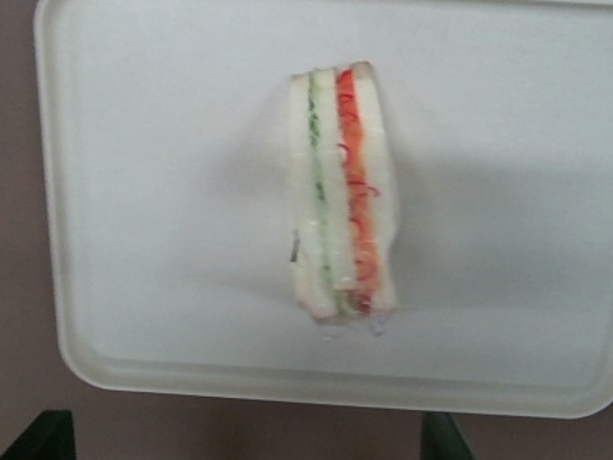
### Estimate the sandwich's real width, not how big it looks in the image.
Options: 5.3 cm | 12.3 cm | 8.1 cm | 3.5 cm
5.3 cm

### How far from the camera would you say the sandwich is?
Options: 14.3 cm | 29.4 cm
29.4 cm

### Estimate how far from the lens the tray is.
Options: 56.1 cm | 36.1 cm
36.1 cm

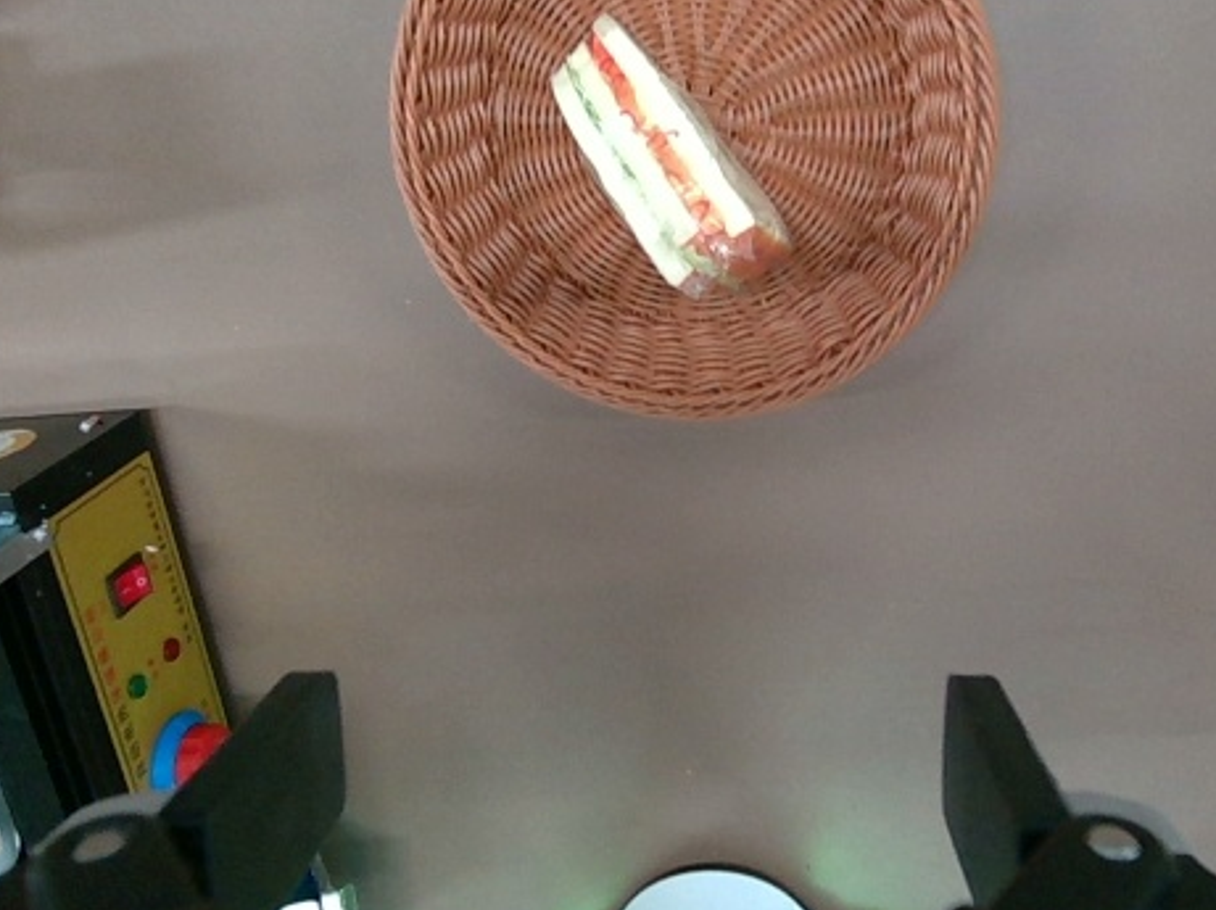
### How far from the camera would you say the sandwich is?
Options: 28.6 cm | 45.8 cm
45.8 cm

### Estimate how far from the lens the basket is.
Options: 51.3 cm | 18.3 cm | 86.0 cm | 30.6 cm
51.3 cm

